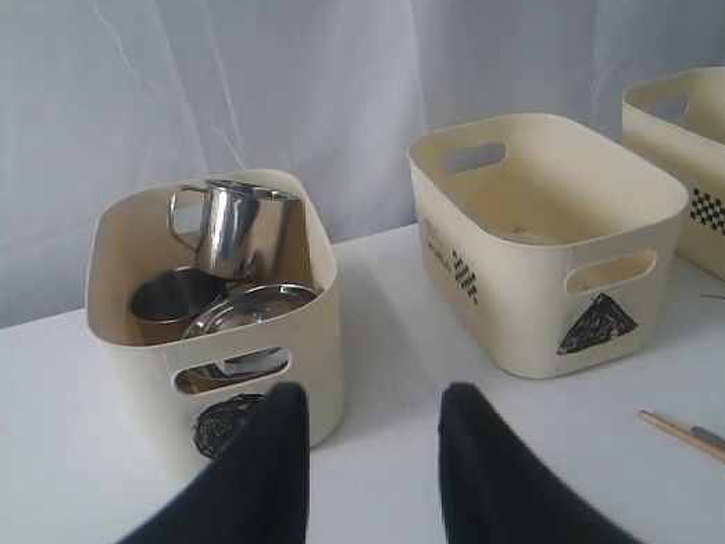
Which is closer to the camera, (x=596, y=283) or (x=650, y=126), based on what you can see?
(x=596, y=283)

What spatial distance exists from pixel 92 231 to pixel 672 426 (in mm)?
606

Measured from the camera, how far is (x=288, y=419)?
0.101 meters

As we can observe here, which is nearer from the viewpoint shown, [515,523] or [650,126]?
[515,523]

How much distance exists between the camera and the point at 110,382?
63.2 cm

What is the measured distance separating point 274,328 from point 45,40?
0.406 metres

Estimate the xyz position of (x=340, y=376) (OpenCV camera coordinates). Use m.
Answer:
(-0.017, 0.082, 0.537)

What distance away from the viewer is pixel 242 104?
2.437 ft

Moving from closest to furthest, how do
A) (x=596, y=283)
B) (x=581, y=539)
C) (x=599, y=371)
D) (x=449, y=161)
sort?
(x=581, y=539)
(x=596, y=283)
(x=599, y=371)
(x=449, y=161)

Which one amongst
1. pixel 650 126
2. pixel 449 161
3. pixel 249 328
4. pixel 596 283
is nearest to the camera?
pixel 249 328

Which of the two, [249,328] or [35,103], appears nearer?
[249,328]

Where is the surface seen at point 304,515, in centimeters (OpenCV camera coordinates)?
(-1.0, 4.1, 11.6)

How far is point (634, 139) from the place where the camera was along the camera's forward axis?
0.697m

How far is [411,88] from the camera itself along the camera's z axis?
793mm

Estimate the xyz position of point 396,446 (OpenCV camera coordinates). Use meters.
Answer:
(0.026, 0.135, 0.535)

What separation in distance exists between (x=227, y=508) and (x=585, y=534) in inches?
1.55

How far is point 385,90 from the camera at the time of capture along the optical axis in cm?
78.5

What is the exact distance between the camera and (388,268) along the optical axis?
29.52 inches

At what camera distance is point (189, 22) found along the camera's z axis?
0.683m

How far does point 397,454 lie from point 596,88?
580 mm

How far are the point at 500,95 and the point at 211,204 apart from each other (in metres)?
0.418

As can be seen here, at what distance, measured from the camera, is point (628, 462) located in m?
0.501

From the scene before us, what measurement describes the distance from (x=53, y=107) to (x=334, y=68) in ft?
0.958
